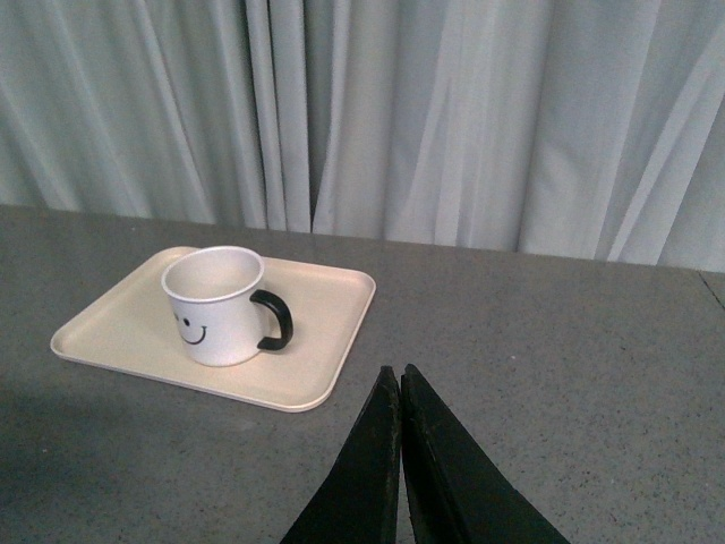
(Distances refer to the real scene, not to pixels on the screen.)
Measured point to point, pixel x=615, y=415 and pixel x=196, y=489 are 0.348 m apart.
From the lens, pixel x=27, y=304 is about 0.538 m away.
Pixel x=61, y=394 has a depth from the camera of 0.413 m.
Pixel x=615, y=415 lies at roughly 0.386 m from the camera.
